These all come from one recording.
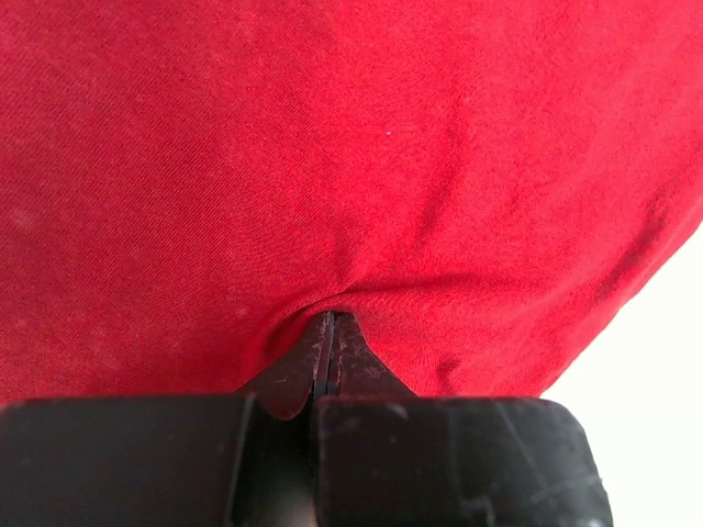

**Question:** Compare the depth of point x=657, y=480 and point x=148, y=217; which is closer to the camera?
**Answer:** point x=148, y=217

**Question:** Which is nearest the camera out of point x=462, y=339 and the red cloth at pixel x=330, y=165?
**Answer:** the red cloth at pixel x=330, y=165

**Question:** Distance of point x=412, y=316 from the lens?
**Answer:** 148mm

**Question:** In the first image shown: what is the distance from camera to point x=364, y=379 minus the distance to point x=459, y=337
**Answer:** -79mm

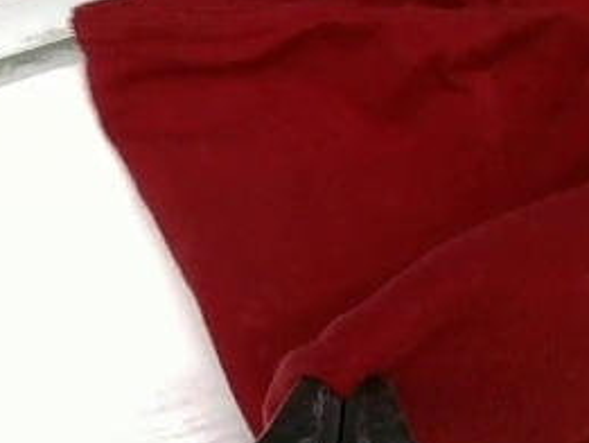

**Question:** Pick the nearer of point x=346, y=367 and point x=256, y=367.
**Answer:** point x=346, y=367

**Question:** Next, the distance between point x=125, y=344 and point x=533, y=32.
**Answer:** 147mm

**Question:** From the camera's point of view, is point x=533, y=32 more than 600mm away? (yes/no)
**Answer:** no

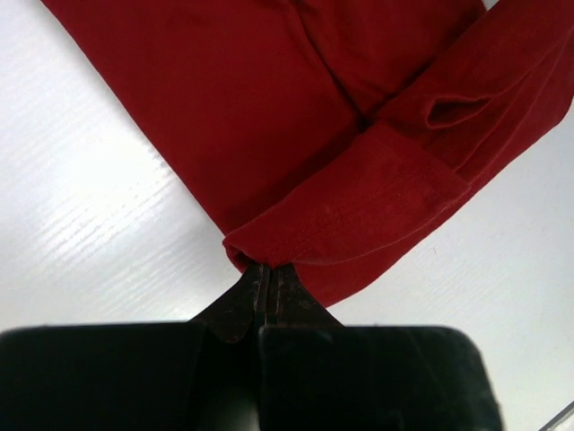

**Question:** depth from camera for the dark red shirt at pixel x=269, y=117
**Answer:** 221mm

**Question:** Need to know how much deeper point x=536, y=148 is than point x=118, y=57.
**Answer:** 91mm

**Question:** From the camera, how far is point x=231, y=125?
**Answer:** 216mm

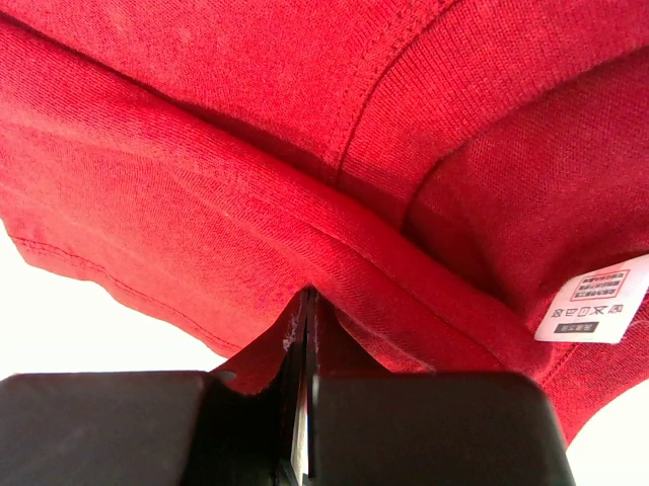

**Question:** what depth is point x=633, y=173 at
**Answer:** 72mm

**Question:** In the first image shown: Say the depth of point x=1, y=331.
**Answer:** 110mm

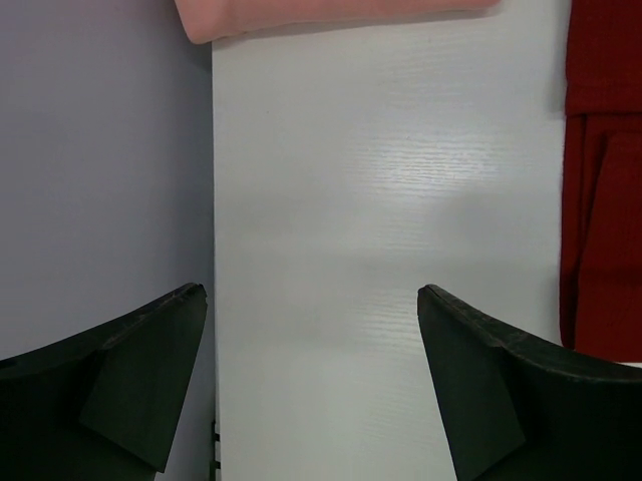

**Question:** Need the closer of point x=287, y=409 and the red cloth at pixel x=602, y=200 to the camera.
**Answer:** the red cloth at pixel x=602, y=200

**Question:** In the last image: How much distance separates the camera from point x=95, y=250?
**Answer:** 262mm

